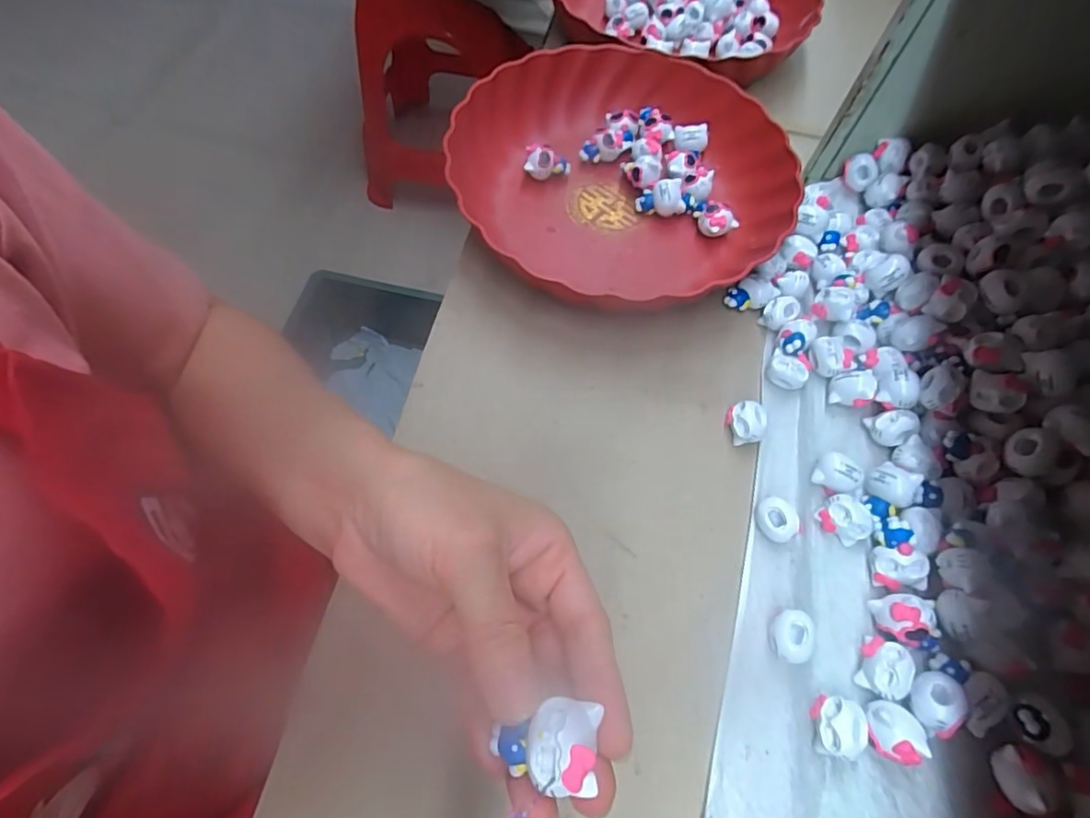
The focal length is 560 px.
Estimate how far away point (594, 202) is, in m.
0.381
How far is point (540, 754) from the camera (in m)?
0.166
